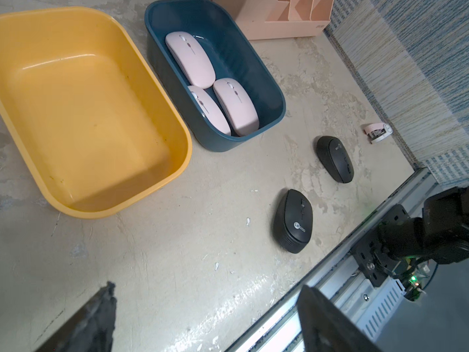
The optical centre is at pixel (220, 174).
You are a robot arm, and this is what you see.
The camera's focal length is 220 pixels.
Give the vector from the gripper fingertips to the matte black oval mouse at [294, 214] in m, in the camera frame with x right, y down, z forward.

(0.125, 0.011, 0.249)

